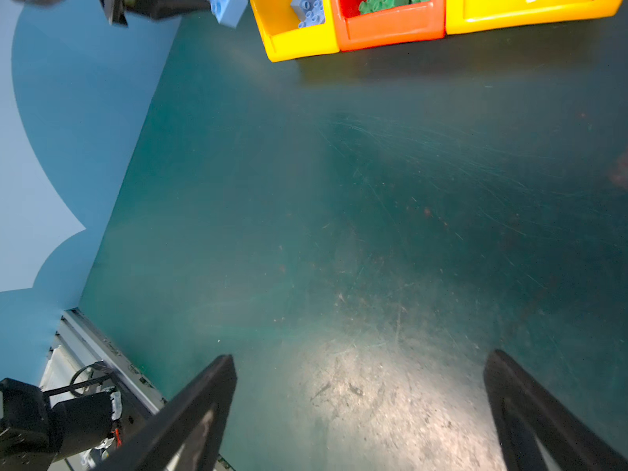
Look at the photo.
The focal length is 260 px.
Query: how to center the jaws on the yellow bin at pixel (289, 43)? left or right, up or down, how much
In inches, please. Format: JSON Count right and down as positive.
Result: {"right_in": -2.8, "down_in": -4.8}
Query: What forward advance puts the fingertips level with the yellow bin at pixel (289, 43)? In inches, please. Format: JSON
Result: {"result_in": 12.9}
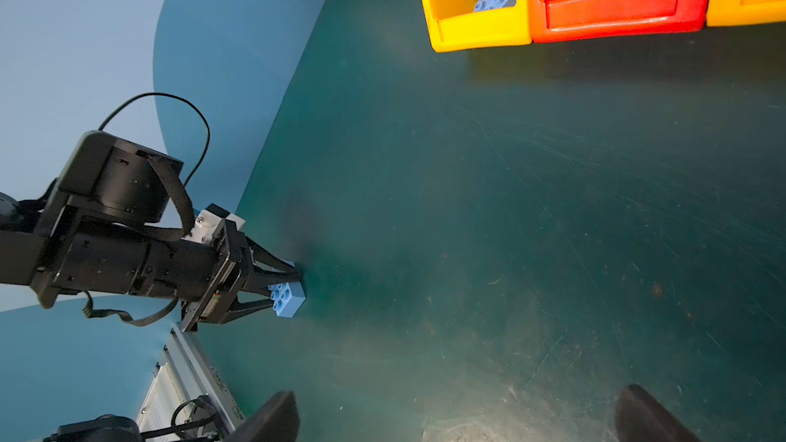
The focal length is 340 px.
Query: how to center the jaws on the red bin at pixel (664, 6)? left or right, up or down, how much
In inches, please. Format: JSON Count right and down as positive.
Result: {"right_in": 5.8, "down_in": -4.1}
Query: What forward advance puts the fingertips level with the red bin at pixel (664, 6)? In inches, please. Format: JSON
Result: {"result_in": 7.5}
